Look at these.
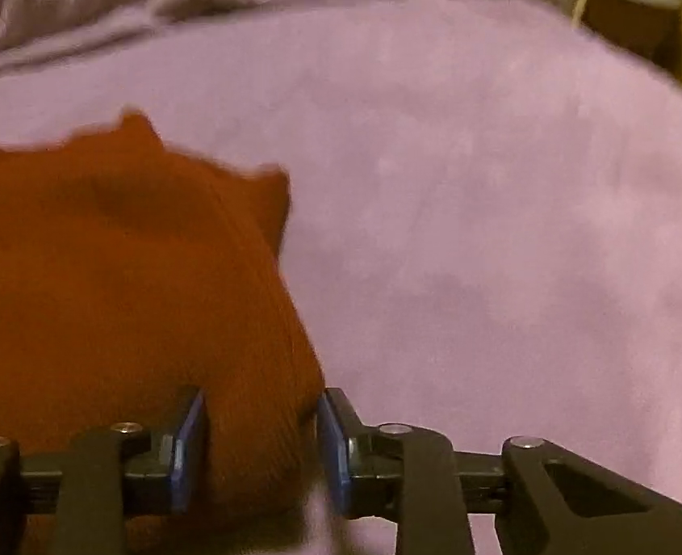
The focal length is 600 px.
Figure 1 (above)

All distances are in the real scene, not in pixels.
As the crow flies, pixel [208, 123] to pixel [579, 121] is twenty-four centimetres.
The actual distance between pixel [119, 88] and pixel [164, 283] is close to twenty-seven centimetres.
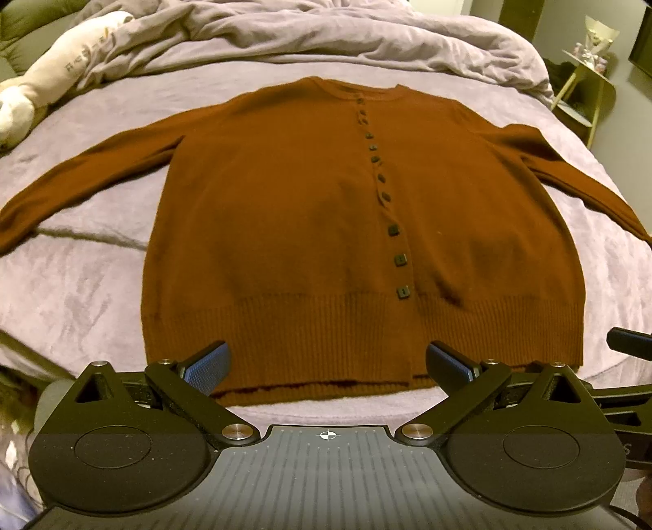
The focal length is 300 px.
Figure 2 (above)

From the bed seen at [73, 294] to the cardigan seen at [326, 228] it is twenty-seven centimetres.
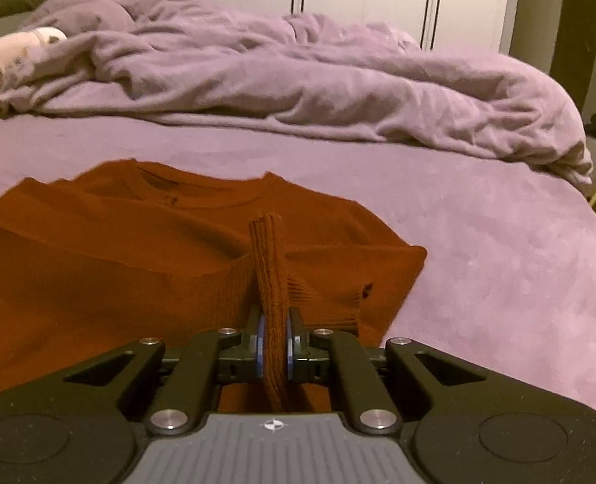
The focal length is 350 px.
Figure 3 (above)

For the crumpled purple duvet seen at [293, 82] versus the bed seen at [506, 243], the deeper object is the crumpled purple duvet.
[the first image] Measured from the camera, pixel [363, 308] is twenty-four centimetres away.
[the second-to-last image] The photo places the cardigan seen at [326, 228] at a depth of twenty-seven centimetres.
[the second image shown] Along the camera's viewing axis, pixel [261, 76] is fifty-four centimetres out.
